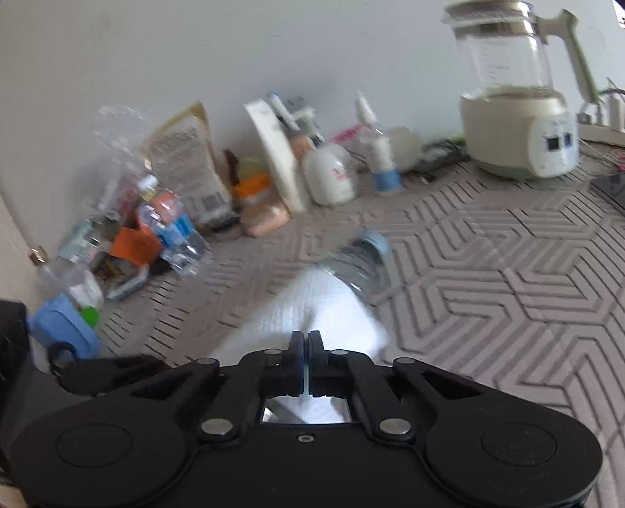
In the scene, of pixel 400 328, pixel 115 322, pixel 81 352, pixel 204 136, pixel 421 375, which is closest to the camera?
pixel 421 375

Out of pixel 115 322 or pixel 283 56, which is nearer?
pixel 115 322

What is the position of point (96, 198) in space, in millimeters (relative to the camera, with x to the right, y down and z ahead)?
(-367, -102, 412)

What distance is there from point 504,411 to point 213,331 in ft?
0.93

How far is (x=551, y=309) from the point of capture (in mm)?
160

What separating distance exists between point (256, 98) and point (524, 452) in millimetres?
607

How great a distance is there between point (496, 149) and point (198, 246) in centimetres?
43.3

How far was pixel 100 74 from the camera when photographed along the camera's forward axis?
1.560 ft

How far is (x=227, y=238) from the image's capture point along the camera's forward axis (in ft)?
1.57

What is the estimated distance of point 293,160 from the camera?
0.44 m

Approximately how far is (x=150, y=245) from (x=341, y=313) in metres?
0.46

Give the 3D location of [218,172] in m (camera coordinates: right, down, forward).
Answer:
(-0.163, -0.144, 0.499)

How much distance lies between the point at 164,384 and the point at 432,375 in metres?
0.08

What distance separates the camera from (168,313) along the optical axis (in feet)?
1.18

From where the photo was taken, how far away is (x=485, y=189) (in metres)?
0.32

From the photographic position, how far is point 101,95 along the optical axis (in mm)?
504

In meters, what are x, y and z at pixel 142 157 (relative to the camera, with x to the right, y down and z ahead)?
(-0.294, -0.173, 0.447)

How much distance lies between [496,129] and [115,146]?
21.79 inches

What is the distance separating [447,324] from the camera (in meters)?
0.19

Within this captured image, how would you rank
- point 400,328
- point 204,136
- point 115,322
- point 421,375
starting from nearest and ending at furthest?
point 421,375
point 400,328
point 115,322
point 204,136

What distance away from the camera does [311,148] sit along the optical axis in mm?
417

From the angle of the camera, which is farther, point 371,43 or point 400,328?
point 371,43

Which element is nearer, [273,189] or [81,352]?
[81,352]
